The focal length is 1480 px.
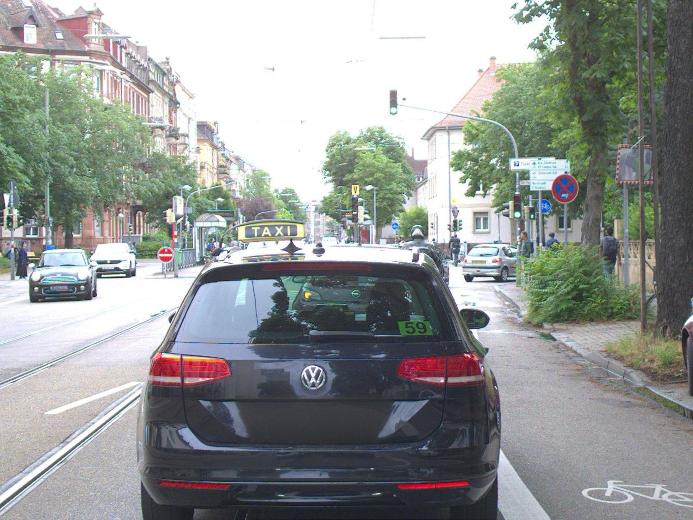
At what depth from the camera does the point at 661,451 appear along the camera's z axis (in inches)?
436

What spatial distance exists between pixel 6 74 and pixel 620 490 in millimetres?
65184

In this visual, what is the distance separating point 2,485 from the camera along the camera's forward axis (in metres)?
9.16

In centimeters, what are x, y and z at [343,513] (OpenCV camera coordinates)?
(-1, 109, 641)

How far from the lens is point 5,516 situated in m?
8.06

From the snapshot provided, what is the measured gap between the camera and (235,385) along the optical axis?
251 inches

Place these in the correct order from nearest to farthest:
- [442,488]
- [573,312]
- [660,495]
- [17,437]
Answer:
[442,488] < [660,495] < [17,437] < [573,312]

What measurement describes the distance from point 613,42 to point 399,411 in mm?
20668

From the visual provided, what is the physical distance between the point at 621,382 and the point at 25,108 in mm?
59581

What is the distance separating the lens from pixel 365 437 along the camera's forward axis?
6.48 metres

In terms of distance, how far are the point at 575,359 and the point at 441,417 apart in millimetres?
13600

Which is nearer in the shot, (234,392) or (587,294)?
(234,392)

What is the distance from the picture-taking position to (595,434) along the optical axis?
1190cm

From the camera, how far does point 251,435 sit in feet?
20.4

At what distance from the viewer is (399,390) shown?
6.40 meters

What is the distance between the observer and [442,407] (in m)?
6.42

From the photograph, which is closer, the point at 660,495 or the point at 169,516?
the point at 169,516

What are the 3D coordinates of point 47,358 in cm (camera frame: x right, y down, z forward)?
(-379, 124, 1885)

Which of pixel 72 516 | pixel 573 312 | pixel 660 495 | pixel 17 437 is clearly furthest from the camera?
pixel 573 312

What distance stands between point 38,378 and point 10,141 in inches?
2152

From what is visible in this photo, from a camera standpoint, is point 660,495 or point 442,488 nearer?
point 442,488

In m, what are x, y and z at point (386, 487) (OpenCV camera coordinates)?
(0.17, 0.98, 6.42)

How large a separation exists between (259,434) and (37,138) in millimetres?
72771
